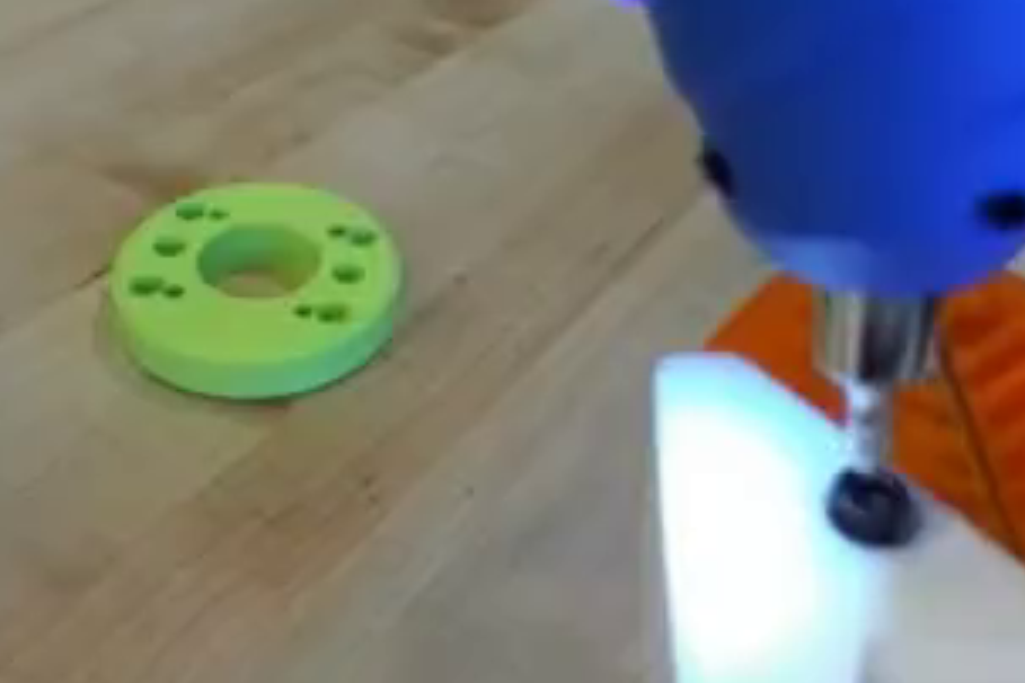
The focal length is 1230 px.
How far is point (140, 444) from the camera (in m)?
0.354
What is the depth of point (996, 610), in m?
0.082
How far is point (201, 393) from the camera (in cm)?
37.2
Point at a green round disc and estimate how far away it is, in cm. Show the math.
Position in the image: (258, 275)
Edge pixels: (109, 290), (400, 290)
Apparent size = 400 - 109 = 291 px
Real size ≈ 8.8 cm
Depth = focal length * real size / apparent size = 1230 * 8.8 / 291 = 37.2 cm
